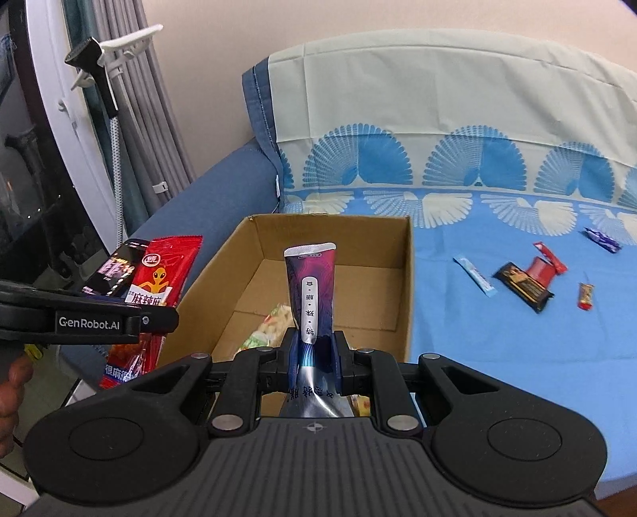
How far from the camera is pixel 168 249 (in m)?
0.23

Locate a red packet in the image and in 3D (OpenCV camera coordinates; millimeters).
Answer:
(546, 267), at (443, 1, 450)

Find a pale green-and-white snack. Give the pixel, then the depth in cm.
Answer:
(271, 326), 41.4 cm

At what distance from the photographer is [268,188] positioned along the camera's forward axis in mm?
703

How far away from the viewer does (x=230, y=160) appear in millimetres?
719

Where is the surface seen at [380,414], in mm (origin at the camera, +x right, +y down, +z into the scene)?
(14, 33, 61)

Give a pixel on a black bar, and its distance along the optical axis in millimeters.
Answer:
(524, 284), 429 millimeters

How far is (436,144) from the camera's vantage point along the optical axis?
62.9 centimetres

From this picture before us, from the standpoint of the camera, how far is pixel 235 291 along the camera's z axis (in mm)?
494

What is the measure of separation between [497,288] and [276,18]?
91.4 cm

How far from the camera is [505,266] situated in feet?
1.55

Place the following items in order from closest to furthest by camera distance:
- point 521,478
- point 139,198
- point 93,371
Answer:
point 521,478, point 93,371, point 139,198

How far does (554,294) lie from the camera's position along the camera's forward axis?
39.7 cm

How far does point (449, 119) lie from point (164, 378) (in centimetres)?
73.2

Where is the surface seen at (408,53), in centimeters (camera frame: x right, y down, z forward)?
(21.5, -49.6, 53.9)

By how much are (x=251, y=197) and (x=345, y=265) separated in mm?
267

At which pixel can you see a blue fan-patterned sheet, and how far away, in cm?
(498, 338), 38.4 cm

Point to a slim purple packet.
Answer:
(311, 292)

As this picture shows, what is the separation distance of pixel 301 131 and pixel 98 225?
895 millimetres

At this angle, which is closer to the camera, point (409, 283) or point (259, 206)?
point (409, 283)

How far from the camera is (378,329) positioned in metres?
0.41

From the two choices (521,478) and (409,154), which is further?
(409,154)
